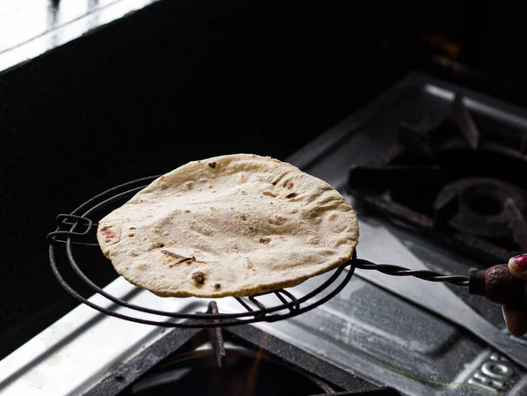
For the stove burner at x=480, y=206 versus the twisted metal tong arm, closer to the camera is the twisted metal tong arm.
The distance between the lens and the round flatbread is 66.6 centimeters.
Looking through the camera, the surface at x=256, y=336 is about 76.6 centimeters away.
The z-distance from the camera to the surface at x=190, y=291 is 61.0 centimeters.
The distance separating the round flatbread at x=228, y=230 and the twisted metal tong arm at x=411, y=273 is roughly 11.8 centimeters.
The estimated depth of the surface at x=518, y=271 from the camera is 63.8 centimeters.
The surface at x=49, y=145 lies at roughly 78.9 centimeters from the camera.
